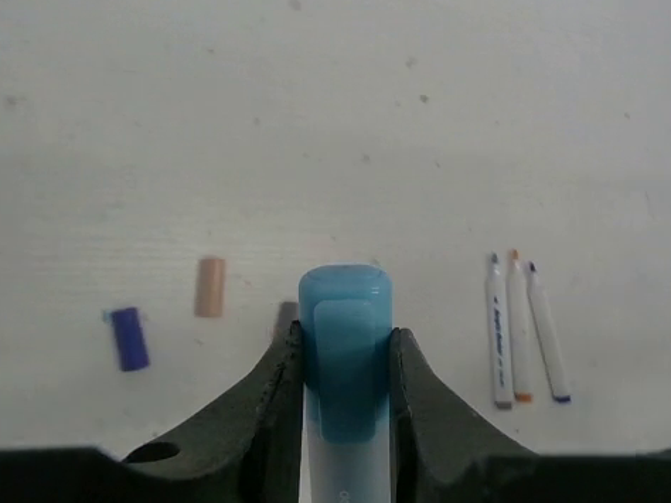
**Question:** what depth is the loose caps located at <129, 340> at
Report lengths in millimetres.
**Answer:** 275 mm

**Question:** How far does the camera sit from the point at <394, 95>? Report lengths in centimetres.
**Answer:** 37.2 cm

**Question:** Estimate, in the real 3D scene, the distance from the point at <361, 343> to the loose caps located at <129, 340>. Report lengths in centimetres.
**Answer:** 17.3 cm

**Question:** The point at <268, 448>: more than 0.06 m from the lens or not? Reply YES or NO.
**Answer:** YES

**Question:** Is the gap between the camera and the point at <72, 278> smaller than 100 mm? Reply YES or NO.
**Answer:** NO

